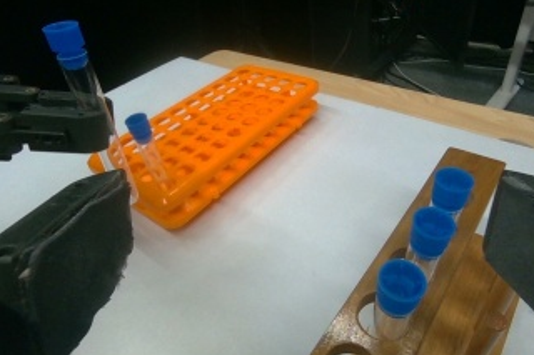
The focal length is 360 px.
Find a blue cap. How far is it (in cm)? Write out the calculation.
Position in the image: (401, 284)
Edge pixels: (379, 305), (418, 266)
Size in pixels = √((418 − 379)² + (305 − 266)²) = 55 px
Real size ≈ 2.0 cm
Distance from the camera = focal length × real size ÷ size in pixels = 360 × 2.0 ÷ 55 = 13.1 cm
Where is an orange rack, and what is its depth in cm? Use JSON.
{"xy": [219, 130], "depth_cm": 38.1}
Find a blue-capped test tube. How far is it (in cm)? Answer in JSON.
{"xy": [62, 32], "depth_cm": 17.1}
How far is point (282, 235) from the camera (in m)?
0.311
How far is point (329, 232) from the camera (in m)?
0.306
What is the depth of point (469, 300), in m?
0.229
